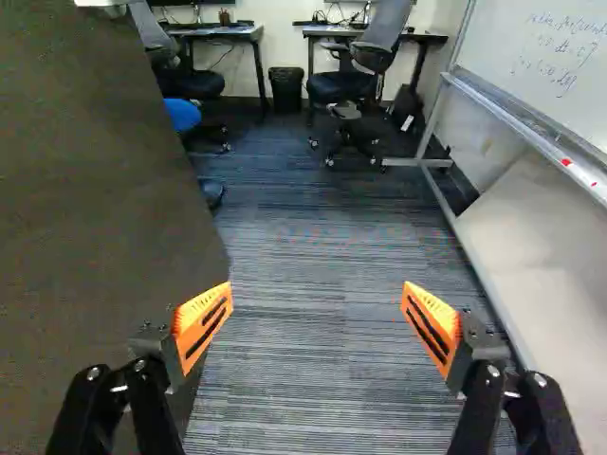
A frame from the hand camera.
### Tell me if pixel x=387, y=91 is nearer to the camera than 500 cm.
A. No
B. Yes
B

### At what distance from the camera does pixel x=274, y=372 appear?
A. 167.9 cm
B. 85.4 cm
B

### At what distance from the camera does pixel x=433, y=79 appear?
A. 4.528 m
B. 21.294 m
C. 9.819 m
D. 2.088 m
D

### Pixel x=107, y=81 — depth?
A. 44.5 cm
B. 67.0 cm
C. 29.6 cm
A

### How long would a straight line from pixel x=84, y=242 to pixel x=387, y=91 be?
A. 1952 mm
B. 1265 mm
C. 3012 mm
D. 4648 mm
C

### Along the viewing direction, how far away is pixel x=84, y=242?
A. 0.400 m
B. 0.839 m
A

